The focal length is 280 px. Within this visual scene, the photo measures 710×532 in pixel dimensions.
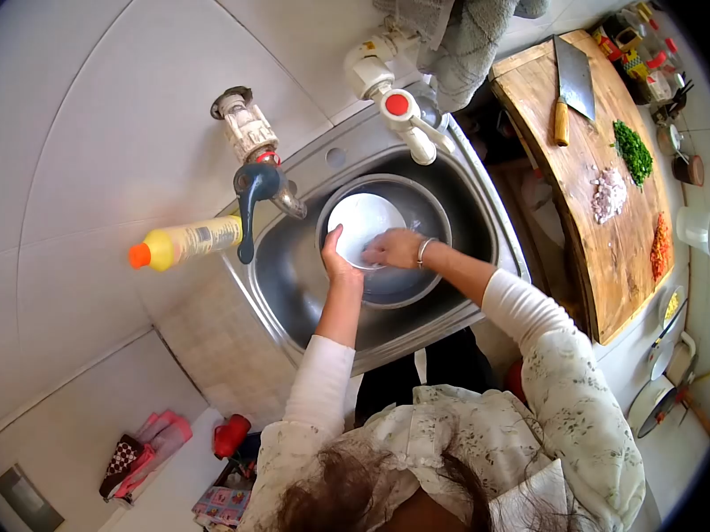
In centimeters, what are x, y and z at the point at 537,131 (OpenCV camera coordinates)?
(34.2, -24.4, 37.7)

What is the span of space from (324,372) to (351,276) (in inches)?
6.61

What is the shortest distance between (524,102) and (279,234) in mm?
550

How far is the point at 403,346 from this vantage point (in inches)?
18.64

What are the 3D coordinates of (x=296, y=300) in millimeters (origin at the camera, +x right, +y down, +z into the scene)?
(-125, 74, 578)

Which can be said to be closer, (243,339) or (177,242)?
(177,242)

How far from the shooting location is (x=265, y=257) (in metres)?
0.509

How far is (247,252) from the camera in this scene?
16.2cm

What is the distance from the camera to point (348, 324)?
1.408 ft

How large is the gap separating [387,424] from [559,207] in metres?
0.517

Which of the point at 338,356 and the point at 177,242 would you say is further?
the point at 338,356

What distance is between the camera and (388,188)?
505 mm

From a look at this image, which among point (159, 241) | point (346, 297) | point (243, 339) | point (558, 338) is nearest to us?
point (558, 338)

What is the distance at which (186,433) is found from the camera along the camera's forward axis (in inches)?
45.82

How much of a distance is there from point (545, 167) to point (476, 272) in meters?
0.284

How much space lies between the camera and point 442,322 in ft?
1.513

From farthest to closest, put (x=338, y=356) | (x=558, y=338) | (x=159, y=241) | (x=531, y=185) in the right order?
(x=531, y=185), (x=338, y=356), (x=159, y=241), (x=558, y=338)

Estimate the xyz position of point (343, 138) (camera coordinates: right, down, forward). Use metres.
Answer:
(-0.015, -0.204, 0.405)

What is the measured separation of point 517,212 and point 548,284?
35.3 cm

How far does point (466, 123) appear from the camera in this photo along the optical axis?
0.887 meters

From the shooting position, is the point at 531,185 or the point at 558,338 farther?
the point at 531,185

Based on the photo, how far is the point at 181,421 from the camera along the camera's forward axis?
1.191m

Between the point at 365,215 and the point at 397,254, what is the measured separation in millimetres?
158
